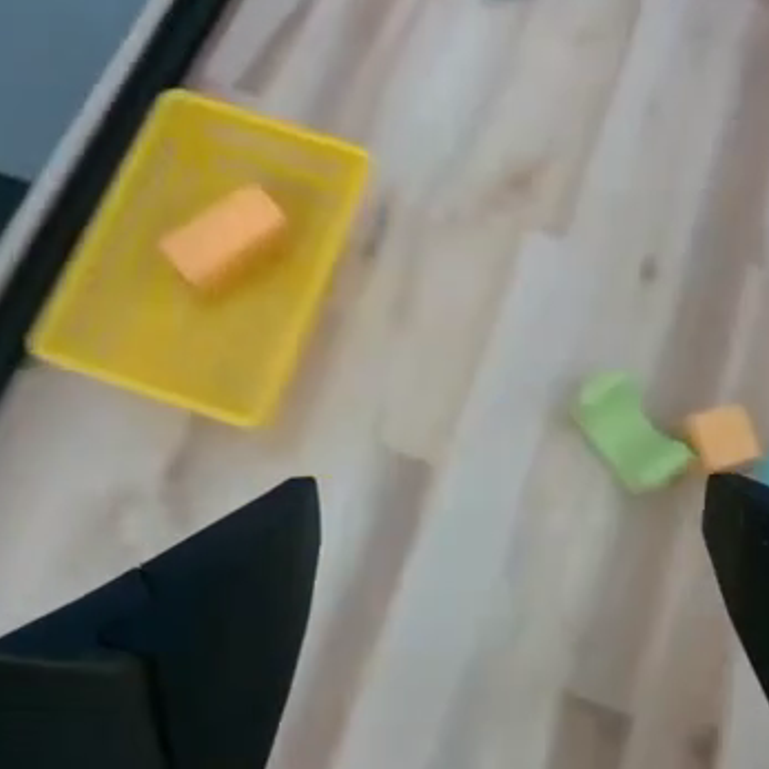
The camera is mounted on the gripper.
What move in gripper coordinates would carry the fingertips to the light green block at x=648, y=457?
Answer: 9.1 cm right; 10.4 cm down; 23.3 cm forward
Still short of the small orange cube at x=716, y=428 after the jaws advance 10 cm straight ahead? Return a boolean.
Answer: true
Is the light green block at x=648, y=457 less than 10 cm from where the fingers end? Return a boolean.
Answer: false
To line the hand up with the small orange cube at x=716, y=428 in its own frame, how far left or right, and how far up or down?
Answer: 12.6 cm right; 9.0 cm down
